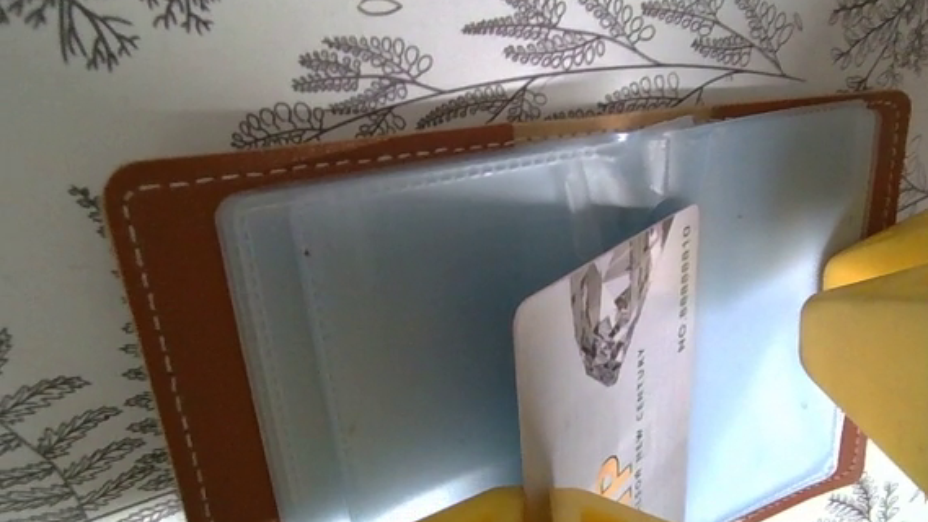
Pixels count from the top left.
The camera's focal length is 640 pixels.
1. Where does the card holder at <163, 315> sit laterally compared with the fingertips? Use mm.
Left by 53 millimetres.
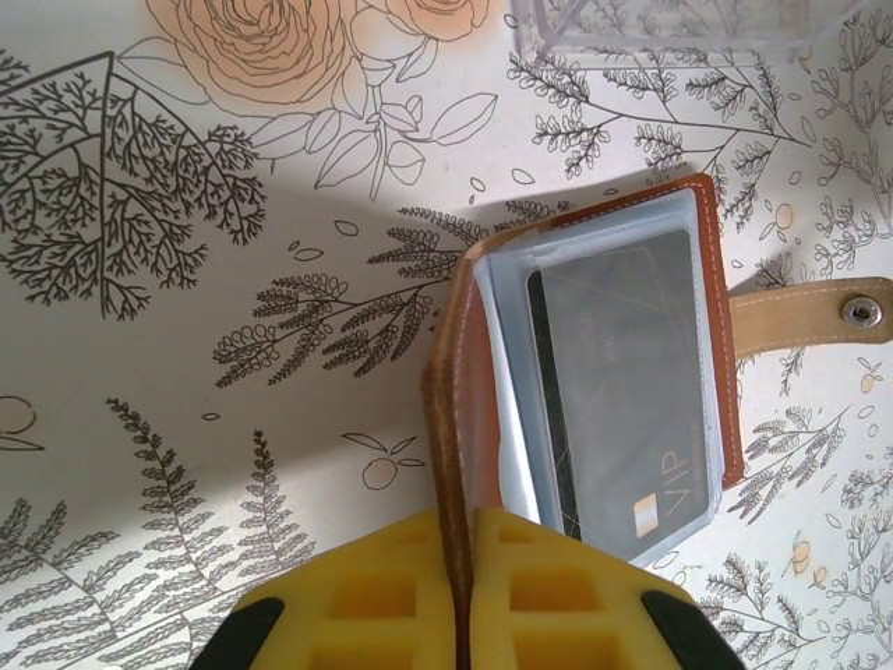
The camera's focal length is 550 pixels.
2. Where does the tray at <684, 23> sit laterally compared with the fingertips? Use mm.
Right by 64 millimetres.
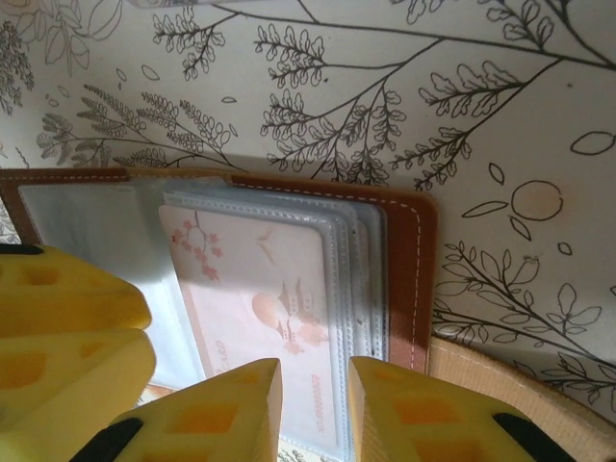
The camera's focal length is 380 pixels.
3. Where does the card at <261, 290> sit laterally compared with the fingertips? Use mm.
Left by 15 millimetres.
